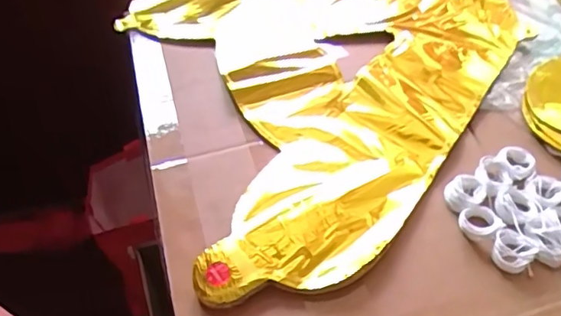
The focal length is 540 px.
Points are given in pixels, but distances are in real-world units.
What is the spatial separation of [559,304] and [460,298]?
62 millimetres

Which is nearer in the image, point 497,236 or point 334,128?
point 497,236

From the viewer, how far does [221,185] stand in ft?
1.341

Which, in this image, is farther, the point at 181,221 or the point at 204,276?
the point at 181,221

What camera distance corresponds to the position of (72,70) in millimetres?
709

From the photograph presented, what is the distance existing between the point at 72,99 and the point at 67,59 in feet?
0.495

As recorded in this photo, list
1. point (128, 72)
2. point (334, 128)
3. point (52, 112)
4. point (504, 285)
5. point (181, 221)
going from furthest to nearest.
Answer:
1. point (52, 112)
2. point (128, 72)
3. point (334, 128)
4. point (181, 221)
5. point (504, 285)

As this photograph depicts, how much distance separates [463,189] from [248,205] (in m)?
0.155

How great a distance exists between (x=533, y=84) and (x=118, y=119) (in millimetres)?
640

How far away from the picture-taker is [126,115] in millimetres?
860

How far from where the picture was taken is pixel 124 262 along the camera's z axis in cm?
95.4

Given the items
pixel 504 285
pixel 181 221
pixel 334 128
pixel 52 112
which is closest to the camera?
pixel 504 285

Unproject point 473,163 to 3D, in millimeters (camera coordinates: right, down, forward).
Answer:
(146, 4, 398)

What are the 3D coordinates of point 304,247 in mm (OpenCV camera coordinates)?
(16, 60, 357)

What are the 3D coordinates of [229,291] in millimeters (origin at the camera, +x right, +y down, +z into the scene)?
(-32, 84, 337)

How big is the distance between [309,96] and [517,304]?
9.31 inches

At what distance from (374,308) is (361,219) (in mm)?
65

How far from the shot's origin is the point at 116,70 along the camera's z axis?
2.256ft

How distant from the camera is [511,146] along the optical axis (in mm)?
410

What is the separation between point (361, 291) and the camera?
342mm

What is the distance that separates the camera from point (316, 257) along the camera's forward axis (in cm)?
34.8

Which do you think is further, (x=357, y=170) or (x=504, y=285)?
(x=357, y=170)

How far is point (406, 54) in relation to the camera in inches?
19.59
